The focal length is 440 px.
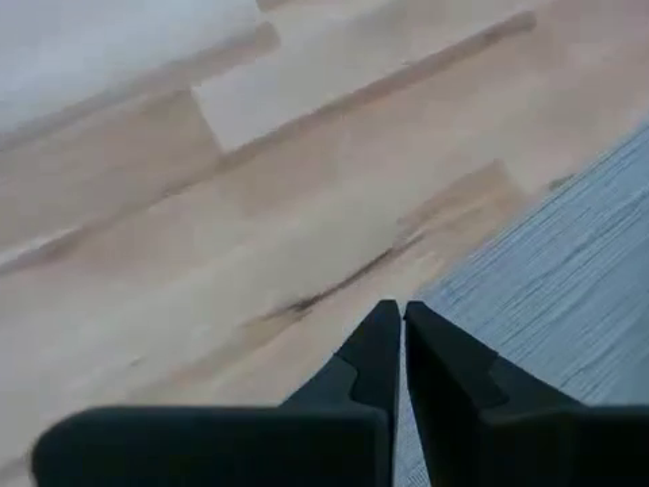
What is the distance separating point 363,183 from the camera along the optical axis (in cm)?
20.1

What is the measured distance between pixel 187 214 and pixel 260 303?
0.054 metres

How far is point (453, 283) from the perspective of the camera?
18.3 cm

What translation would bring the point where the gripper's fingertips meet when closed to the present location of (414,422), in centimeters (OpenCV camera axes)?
(1.4, 5.0, 5.9)

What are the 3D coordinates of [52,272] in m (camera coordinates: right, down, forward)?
(-0.117, 0.013, 0.200)

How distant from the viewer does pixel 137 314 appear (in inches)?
7.50

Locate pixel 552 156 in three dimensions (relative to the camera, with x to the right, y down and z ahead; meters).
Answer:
(0.108, -0.041, 0.197)

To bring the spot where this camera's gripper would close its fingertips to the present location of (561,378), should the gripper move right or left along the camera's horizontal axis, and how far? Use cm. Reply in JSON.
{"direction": "right", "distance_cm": 7.5}

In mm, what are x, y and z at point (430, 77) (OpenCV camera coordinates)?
(54, -83, 216)

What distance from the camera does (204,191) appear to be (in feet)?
0.677

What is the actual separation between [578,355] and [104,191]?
219 mm

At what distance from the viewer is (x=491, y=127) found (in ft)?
0.672

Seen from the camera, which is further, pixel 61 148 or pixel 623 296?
pixel 61 148

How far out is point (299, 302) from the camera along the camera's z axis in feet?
0.611

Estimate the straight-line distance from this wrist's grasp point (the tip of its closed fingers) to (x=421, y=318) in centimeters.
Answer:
1.8

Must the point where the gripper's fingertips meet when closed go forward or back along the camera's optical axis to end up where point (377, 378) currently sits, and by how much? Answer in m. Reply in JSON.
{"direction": "back", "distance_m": 0.043}

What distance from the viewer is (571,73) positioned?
0.211 metres

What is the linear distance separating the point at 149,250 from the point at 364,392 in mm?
161

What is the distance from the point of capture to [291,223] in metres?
0.198

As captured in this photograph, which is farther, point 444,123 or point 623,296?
point 444,123

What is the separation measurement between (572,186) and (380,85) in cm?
10.4

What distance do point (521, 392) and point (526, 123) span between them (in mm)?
179

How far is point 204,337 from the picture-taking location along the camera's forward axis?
18.5 cm

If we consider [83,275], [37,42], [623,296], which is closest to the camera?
[623,296]

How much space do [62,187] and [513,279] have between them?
20.7cm

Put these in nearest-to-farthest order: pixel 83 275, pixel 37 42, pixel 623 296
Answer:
pixel 623 296
pixel 83 275
pixel 37 42

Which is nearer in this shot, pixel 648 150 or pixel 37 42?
pixel 648 150
